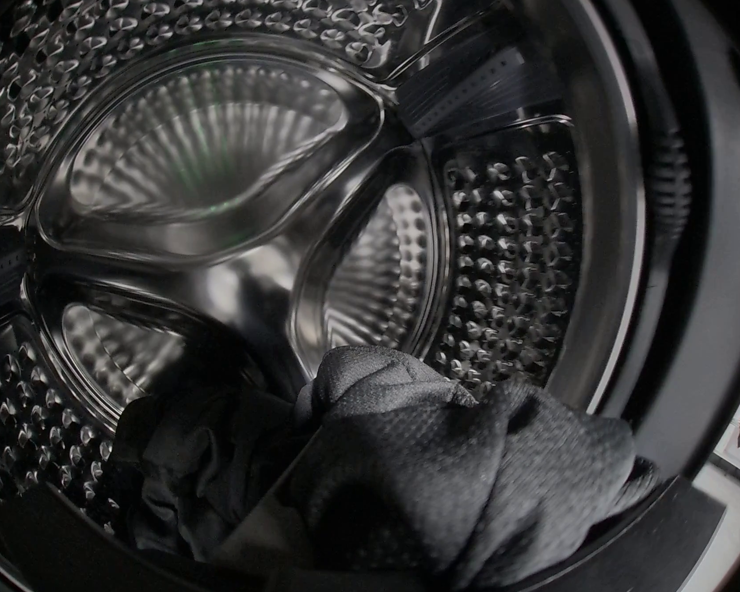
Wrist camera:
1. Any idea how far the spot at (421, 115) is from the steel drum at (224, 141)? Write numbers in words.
eighteen centimetres
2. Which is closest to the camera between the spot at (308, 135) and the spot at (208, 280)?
the spot at (208, 280)
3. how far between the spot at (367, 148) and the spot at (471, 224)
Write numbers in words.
sixteen centimetres
